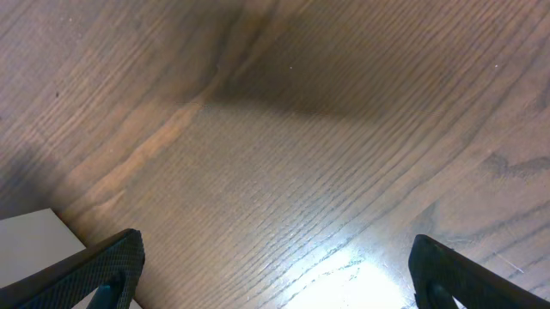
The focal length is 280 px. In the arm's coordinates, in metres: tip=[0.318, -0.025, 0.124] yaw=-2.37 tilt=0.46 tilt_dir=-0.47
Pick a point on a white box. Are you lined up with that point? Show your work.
White box: pixel (35, 245)
Where the gripper would land: (299, 196)
Error right in the image ≈ -0.214 m
Error up in the image ≈ -0.041 m
Image right, in the arm's axes = (cos(yaw), sin(yaw)) = (cos(-2.37), sin(-2.37)) = (-0.717, -0.697)
Image up, in the arm's axes = (-sin(yaw), cos(yaw)) = (0.697, -0.717)
Move = error right × image right + error up × image up = -0.214 × (-0.717, -0.697) + (-0.041) × (0.697, -0.717) = (0.125, 0.179) m
Target = tip + move = (0.318, -0.025) + (0.125, 0.179) = (0.443, 0.154) m
Distance to move = √(0.125² + 0.179²) = 0.218 m
Lined up (within 0.02 m)? 0.218 ≥ 0.02, so no
